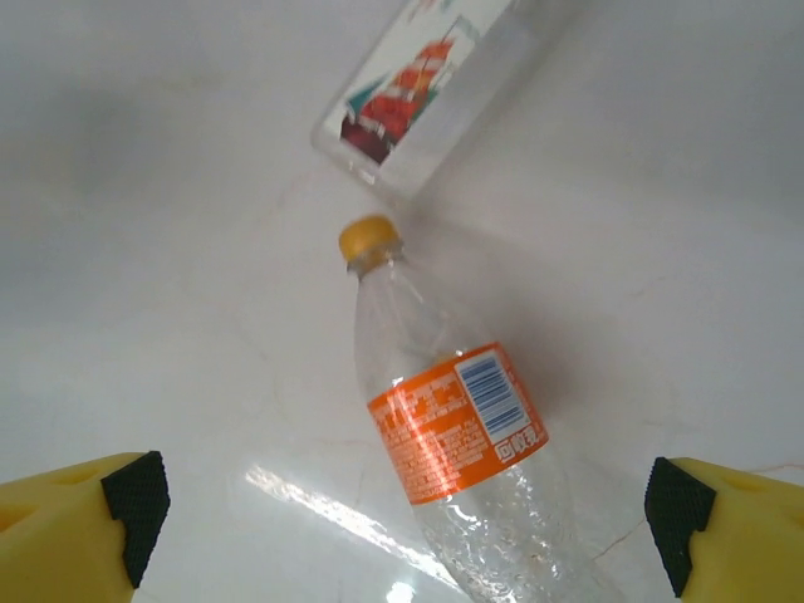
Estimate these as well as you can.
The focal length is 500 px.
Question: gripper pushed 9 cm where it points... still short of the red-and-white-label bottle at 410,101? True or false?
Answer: True.

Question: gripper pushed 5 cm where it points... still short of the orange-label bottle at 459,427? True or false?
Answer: True.

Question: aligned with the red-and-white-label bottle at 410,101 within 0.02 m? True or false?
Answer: False.

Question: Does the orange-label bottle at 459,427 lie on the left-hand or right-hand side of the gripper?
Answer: Right.

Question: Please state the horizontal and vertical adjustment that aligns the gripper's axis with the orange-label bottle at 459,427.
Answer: 2.2 cm to the right and 6.2 cm down.

